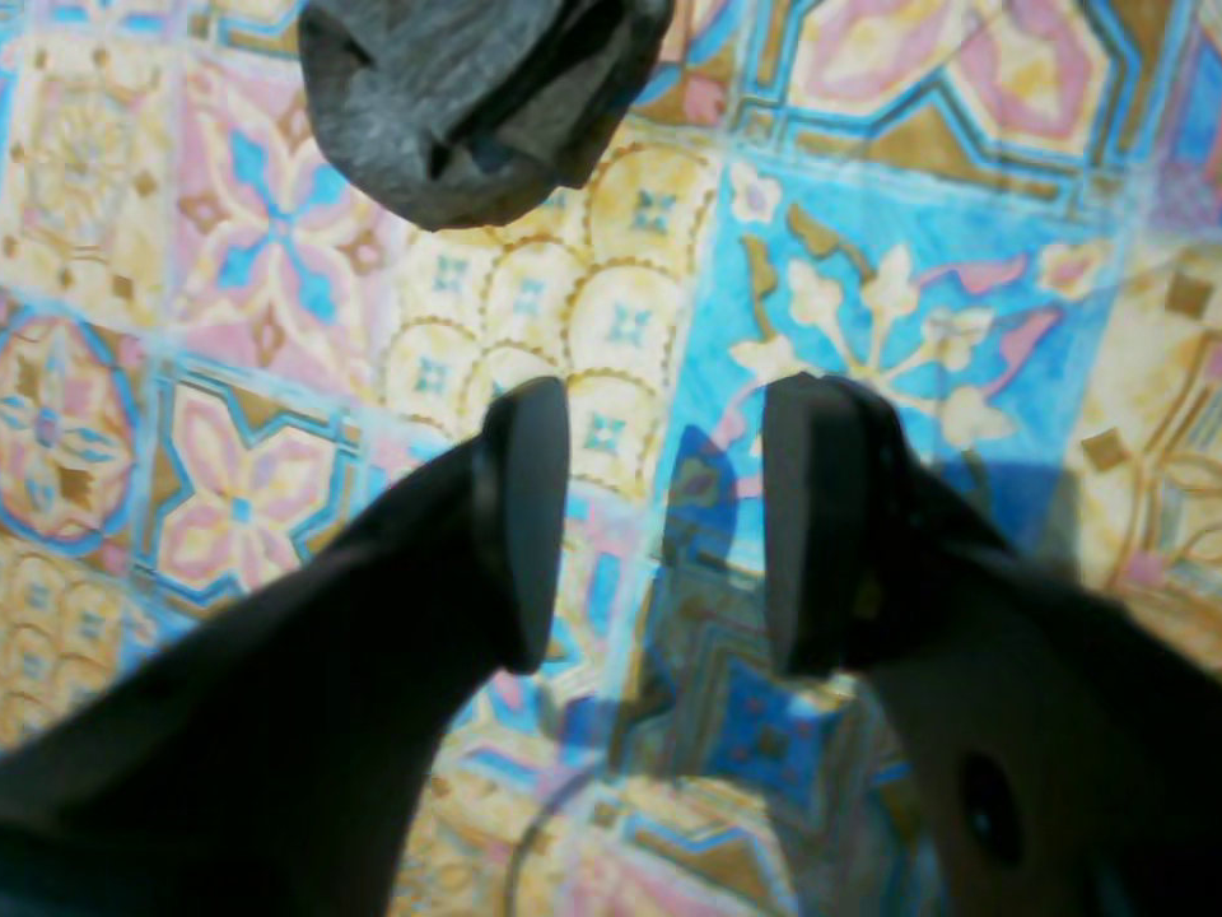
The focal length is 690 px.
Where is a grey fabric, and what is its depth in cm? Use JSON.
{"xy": [469, 91], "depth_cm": 16.2}
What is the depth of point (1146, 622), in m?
0.166
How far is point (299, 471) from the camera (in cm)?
22.9
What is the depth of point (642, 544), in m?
0.198
